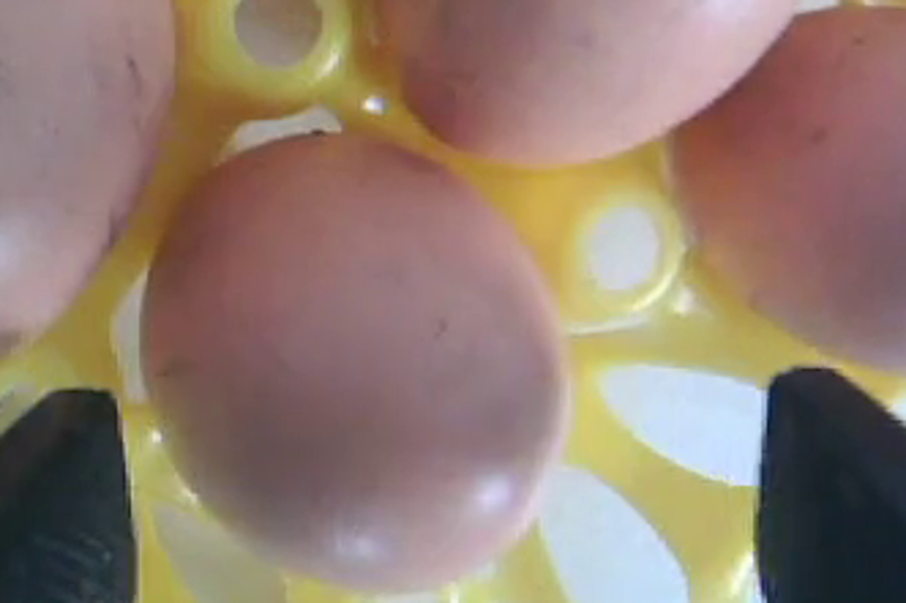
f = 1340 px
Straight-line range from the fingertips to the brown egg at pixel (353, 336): 15mm.
